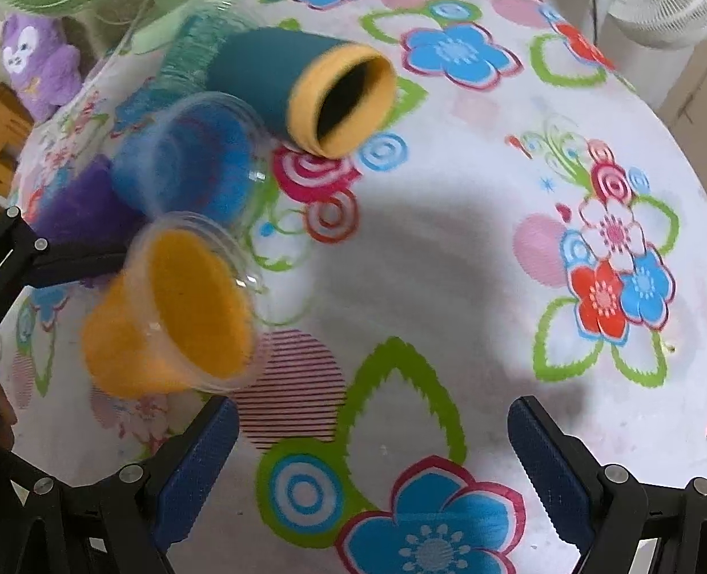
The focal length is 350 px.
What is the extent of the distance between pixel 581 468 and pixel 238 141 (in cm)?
19.8

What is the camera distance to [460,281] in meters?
0.154

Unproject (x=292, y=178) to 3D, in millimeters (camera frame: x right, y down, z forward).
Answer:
(-34, -60, 189)

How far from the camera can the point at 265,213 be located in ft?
0.614

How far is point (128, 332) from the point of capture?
11.5 cm

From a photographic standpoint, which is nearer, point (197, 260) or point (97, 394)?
point (197, 260)

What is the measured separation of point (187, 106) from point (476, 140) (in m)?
0.148

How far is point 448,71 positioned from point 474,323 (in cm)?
16.3

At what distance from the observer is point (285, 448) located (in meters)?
0.150

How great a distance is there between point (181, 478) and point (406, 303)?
0.117 m

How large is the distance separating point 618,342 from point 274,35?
24.6 centimetres

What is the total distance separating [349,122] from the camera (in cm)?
17.6

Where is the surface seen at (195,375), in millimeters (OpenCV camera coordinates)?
(-58, 31, 116)

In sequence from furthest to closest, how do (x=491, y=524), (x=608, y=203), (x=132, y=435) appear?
(x=132, y=435)
(x=608, y=203)
(x=491, y=524)

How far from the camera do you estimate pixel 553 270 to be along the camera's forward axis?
0.478ft

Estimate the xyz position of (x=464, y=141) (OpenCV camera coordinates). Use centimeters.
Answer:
(6.0, -8.1, 17.4)

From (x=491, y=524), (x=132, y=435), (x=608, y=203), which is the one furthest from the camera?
(x=132, y=435)

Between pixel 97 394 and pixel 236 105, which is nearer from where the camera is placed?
pixel 236 105

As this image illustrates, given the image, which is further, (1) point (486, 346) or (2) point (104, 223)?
(2) point (104, 223)

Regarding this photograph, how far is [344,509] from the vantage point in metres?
0.136

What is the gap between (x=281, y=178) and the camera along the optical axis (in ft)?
0.626

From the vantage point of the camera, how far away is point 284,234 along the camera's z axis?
0.180m
